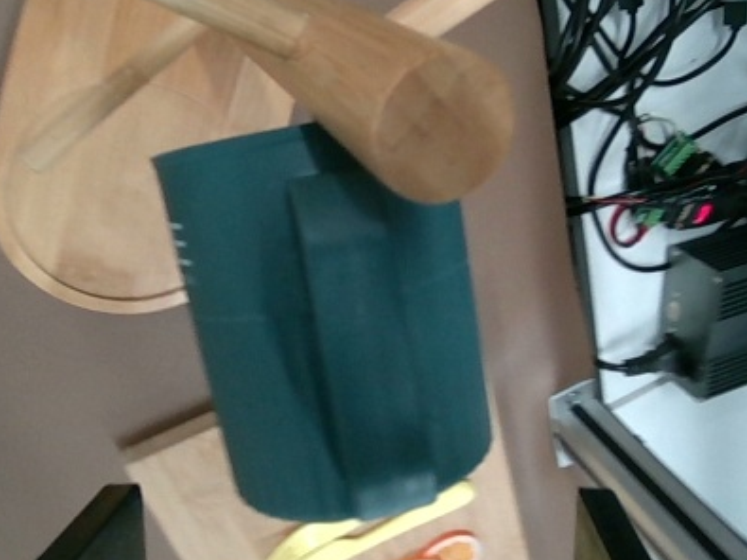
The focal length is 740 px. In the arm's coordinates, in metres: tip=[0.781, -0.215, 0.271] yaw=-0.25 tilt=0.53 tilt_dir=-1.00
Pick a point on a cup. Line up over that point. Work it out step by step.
Cup: pixel (324, 341)
Going straight down, the gripper lands at: (183, 173)
Gap right in the image ≈ -0.007 m (measured parallel to the ground, though from here the point appears right of the landing spot)
Gap up in the image ≈ 0.056 m (measured parallel to the ground, though from here the point appears below the landing spot)
Image right, in the arm's axes = (cos(yaw), sin(yaw)) = (cos(-0.25), sin(-0.25)) = (0.969, -0.247)
Image up, in the arm's axes = (-sin(yaw), cos(yaw)) = (0.247, 0.969)
Move = gap right * image right + gap up * image up = -0.007 * (0.969, -0.247) + 0.056 * (0.247, 0.969) = (0.007, 0.056) m
New position = tip + move = (0.781, -0.215) + (0.007, 0.056) = (0.788, -0.159) m
Length of the move = sqrt(0.007^2 + 0.056^2) = 0.056 m
Already lined up (within 0.02 m)? 0.056 >= 0.02, so no
